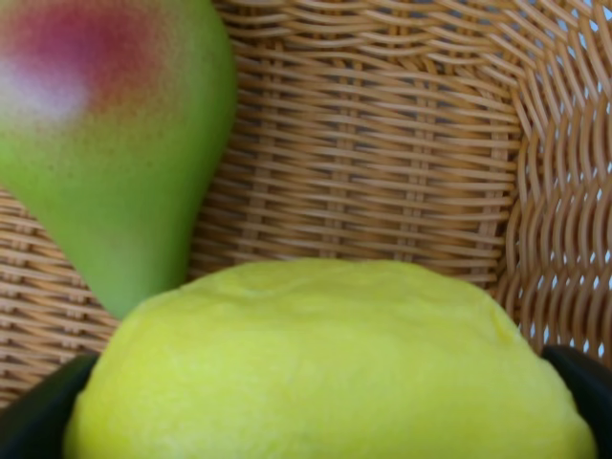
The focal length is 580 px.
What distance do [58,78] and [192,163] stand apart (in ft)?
0.119

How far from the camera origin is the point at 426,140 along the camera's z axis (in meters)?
0.196

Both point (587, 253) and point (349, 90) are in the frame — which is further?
point (349, 90)

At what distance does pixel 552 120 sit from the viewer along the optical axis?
0.185 meters

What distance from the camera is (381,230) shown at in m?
0.196

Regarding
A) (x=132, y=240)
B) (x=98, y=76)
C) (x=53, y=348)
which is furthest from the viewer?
(x=53, y=348)

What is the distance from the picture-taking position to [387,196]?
7.74 inches

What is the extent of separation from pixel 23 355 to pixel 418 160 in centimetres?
14.5

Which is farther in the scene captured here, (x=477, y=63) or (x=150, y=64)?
(x=477, y=63)

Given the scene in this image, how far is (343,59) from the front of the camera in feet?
0.644

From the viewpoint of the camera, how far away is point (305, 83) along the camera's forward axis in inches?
7.75

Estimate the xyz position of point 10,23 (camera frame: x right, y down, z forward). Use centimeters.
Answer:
(-6.4, -4.5, 12.6)

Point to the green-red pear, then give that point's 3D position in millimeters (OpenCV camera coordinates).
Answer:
[116, 143], at (-45, -20, 136)

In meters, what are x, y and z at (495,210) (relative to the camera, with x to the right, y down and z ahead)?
(0.063, -0.007, 0.197)

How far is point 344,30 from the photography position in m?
0.189

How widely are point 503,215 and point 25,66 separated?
5.80 inches

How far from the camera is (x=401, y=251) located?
196 mm

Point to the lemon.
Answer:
(325, 363)

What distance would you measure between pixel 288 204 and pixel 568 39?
3.89 inches
